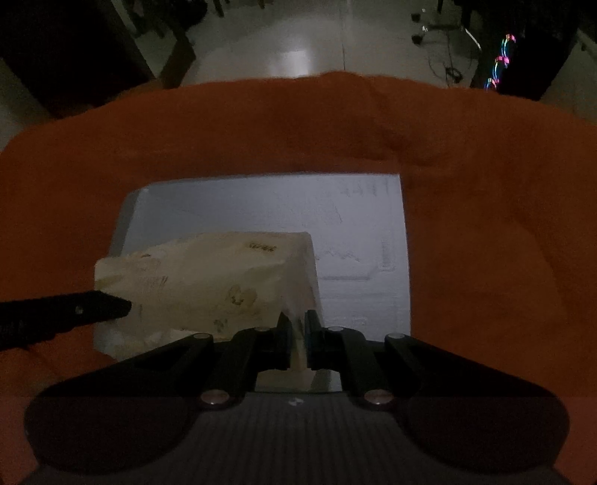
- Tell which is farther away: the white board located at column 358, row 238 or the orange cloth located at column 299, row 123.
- the orange cloth
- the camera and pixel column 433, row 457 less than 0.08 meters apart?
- yes
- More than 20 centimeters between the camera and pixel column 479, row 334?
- yes
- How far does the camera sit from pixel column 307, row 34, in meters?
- ~1.18 meters
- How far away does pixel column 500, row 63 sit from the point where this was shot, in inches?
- ~26 inches
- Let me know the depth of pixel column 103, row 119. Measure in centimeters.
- ~41 centimeters
